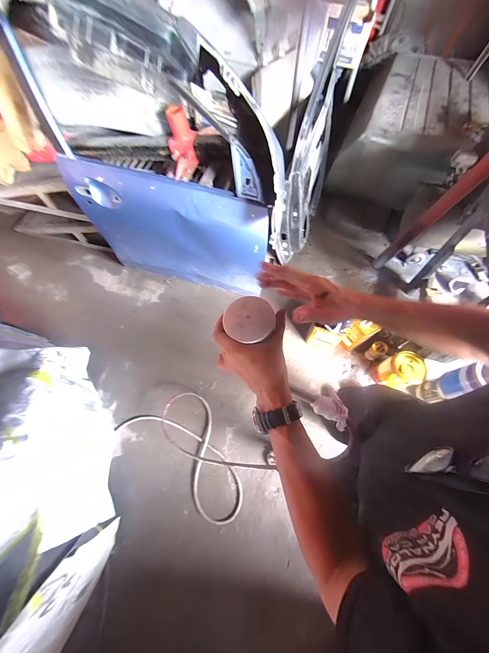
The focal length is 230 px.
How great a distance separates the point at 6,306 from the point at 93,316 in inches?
26.35

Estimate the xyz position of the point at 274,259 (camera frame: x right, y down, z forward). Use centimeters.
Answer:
(21.5, -48.5, 166.8)

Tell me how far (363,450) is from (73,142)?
1777 millimetres

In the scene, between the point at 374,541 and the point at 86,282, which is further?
the point at 86,282

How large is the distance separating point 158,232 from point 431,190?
1.445 metres

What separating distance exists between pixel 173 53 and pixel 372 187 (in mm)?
1618

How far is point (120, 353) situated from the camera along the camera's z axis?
4.926 feet

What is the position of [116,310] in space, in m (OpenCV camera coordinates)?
(-0.890, -0.108, 1.604)

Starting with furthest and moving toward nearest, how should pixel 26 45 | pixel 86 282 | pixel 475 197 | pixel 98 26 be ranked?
pixel 86 282
pixel 475 197
pixel 26 45
pixel 98 26

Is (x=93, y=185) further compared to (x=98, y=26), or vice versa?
(x=93, y=185)

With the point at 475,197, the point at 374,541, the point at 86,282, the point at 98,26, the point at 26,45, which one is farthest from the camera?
the point at 86,282

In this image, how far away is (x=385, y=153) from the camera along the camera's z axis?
4.900 feet

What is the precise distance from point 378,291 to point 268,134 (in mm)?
1222

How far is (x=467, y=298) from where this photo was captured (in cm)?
148.7

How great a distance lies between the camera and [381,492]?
306 mm

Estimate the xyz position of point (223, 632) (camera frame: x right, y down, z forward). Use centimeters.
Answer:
(-8.9, 129.2, 97.8)

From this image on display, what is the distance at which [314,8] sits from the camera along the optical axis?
1279 millimetres

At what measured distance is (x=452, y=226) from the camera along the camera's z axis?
1.247 meters

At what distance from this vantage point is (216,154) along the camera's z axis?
112.0 cm

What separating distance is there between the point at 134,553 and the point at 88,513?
502 mm

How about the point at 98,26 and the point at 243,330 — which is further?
the point at 98,26

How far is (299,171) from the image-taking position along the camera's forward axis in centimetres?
112.4

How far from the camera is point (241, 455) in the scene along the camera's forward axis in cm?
125.3
